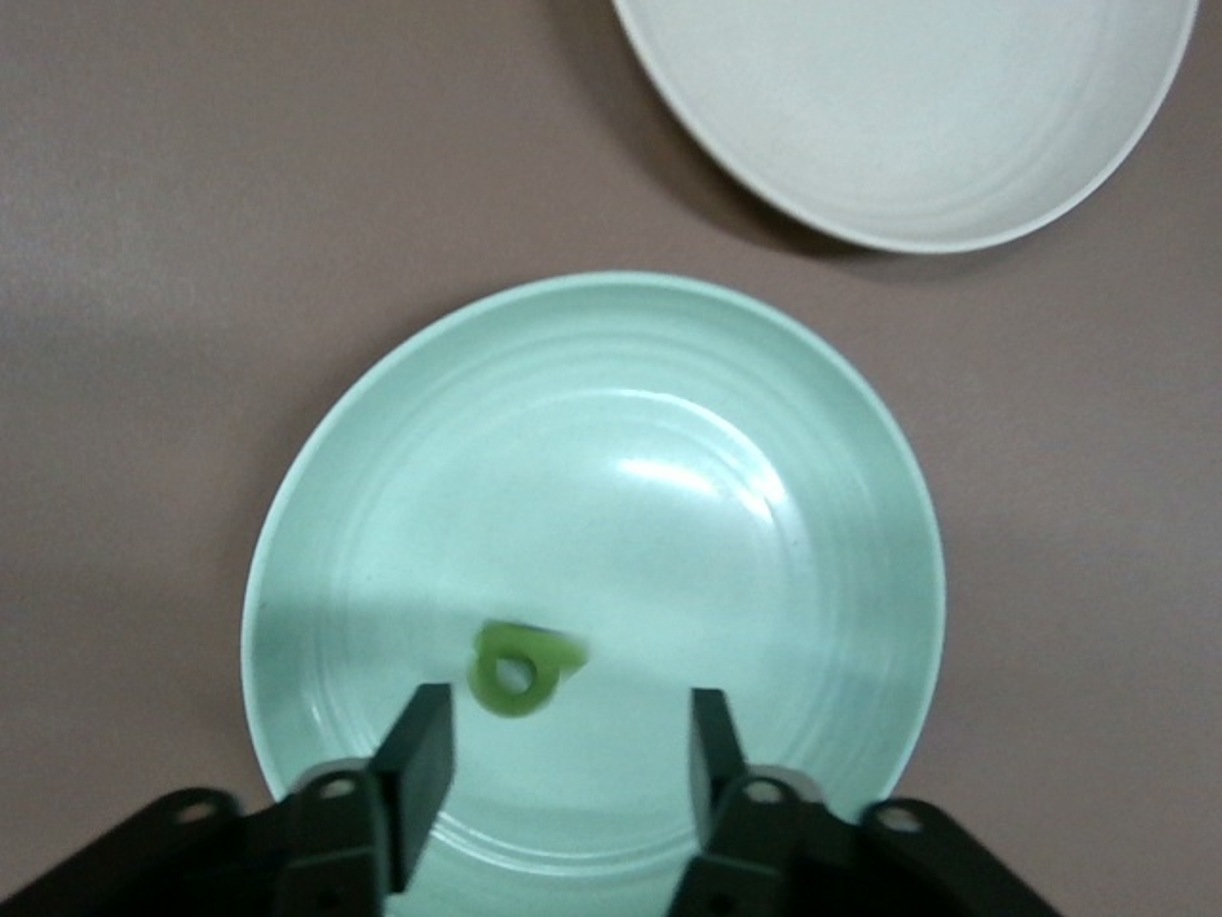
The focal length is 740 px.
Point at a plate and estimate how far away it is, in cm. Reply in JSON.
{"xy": [634, 467], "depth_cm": 21.8}
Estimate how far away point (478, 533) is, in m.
0.21
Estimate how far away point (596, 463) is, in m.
0.21
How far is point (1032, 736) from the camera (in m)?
0.27
